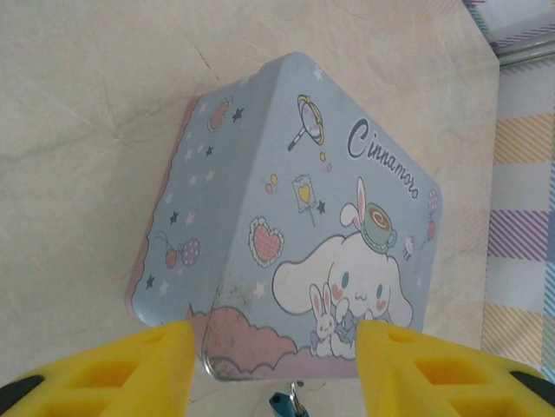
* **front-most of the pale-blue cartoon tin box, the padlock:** The pale-blue cartoon tin box
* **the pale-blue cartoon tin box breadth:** 12.4 centimetres
